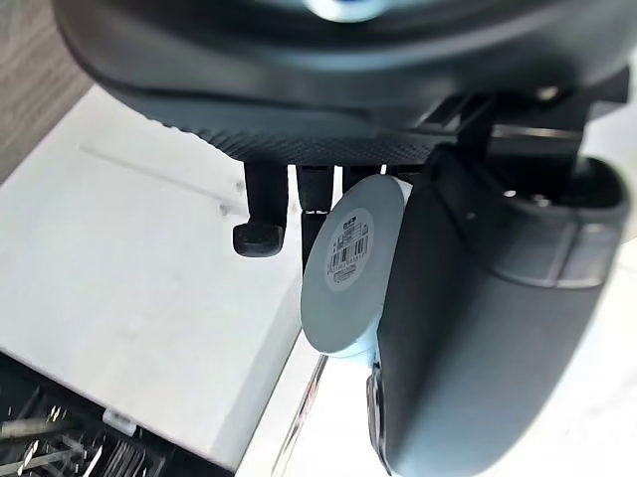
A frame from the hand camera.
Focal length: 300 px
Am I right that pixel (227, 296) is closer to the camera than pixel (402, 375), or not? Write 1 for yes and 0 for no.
0
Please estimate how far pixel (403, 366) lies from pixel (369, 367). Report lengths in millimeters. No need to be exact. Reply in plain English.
They're about 26 millimetres apart.
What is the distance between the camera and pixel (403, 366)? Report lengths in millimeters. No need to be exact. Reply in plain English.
Somewhere near 62 millimetres.
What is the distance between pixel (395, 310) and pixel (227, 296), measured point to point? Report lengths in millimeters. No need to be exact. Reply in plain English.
Around 508 millimetres.
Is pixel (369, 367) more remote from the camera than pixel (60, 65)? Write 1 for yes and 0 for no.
0
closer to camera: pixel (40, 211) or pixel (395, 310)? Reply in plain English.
Pixel (395, 310) is closer.
